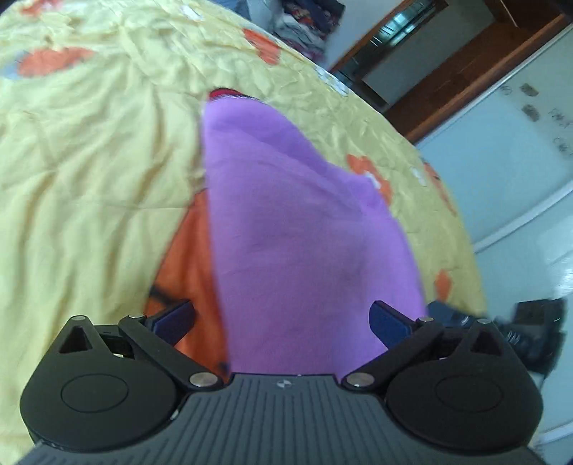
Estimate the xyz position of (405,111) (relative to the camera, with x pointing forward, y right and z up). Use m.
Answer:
(2.107, 1.140, 1.211)

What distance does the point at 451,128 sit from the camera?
1152 millimetres

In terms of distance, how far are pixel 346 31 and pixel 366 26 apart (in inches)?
7.27

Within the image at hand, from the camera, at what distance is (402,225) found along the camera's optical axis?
0.369m

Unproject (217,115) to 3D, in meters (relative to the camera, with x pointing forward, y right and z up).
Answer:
(0.205, -0.056, 0.107)

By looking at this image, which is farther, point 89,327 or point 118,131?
point 118,131

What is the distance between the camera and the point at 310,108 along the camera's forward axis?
1.228 feet

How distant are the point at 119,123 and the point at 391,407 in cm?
22.8

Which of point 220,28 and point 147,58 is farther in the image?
point 220,28

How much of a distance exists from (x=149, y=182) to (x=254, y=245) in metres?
0.085

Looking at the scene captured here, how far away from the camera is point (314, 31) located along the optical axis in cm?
144.6

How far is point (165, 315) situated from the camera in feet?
0.362

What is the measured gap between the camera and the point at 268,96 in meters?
0.316

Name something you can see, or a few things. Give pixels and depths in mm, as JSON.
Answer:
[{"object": "wooden doorframe", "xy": [462, 68], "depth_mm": 1624}]

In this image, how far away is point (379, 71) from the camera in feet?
10.436

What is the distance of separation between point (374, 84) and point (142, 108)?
4163 mm

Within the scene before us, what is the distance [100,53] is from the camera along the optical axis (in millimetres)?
168

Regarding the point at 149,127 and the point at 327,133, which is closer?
the point at 149,127
